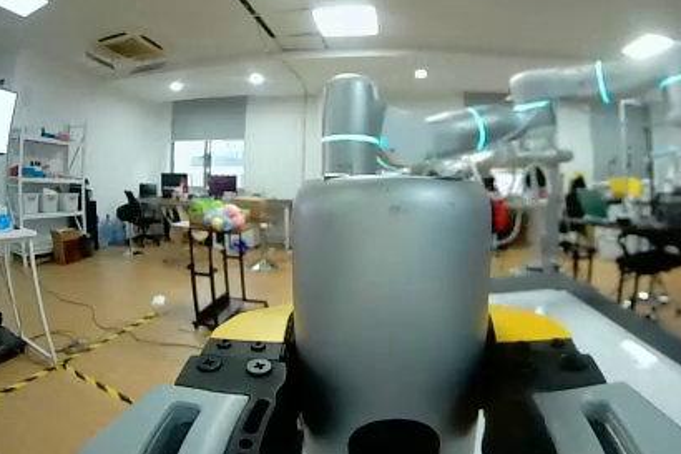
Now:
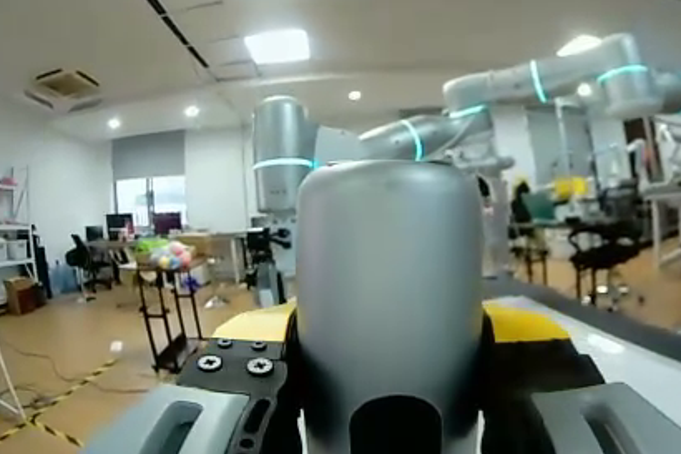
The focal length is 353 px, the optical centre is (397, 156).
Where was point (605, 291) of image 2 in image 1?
[645, 298]
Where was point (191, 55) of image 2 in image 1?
[258, 25]
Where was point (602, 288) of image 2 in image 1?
[643, 294]
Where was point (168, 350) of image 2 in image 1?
[210, 307]
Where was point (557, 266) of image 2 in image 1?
[602, 266]
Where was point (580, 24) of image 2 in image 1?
[647, 19]
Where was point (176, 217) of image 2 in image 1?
[232, 179]
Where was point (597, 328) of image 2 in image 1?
[631, 334]
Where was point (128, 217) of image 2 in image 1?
[184, 176]
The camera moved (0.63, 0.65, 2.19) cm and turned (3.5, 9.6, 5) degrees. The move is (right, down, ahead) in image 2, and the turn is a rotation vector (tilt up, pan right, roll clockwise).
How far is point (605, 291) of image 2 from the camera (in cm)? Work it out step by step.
In image 1: (645, 298)
Lens distortion: too large to triangulate
Depth by eye ≈ 237.5 cm
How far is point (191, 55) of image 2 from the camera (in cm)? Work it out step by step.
In image 1: (258, 25)
Lens distortion: too large to triangulate
Depth by eye ≈ 304.5 cm
